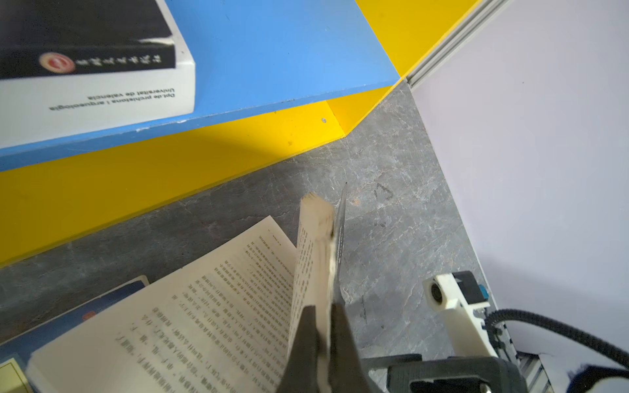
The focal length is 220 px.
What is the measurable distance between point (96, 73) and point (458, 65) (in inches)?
28.11

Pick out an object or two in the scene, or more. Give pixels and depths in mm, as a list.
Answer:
- thick white book (102,92): 100 mm

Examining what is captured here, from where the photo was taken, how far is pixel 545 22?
0.44 m

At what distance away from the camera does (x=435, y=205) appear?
1.625 ft

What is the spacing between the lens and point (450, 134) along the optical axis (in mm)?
587

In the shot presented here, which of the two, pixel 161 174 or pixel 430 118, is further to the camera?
pixel 430 118

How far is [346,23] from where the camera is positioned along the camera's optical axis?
0.914ft

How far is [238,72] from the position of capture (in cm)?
17.6

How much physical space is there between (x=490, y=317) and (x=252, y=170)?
0.31m

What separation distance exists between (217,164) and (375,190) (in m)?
0.28

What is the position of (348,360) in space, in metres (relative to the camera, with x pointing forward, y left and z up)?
(0.064, -0.009, -0.045)

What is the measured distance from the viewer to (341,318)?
83 mm

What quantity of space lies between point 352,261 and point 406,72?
26.3cm

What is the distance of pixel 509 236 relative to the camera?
0.49 m

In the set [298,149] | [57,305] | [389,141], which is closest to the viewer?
[57,305]

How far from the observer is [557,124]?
1.449 ft

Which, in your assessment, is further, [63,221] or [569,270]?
[569,270]

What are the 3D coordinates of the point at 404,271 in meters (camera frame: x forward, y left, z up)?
(0.386, -0.151, -0.127)
